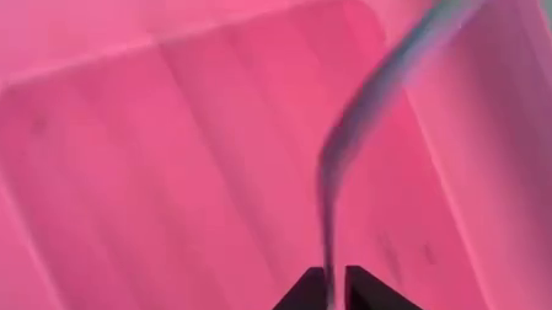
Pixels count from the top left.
The red tray at 157,174 is located 8.6 cm from the end effector's fingertips.
